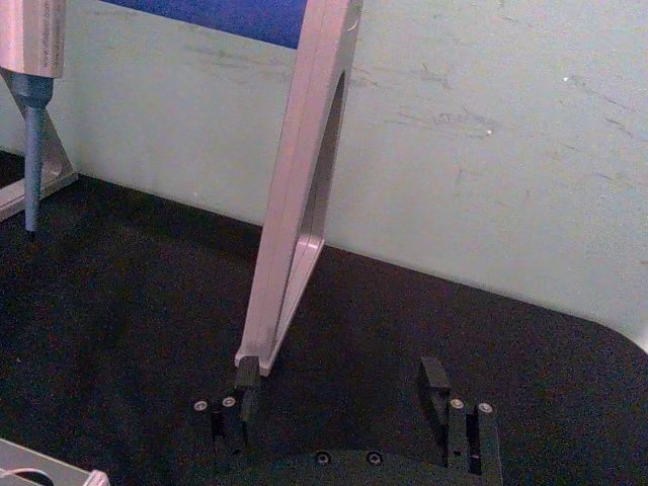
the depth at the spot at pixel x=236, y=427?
128 millimetres.

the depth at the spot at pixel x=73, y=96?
395 millimetres.

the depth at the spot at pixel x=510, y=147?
335 millimetres.

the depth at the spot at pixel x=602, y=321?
409 millimetres.

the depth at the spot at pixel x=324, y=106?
210 millimetres.

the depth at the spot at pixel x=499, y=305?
395 millimetres.

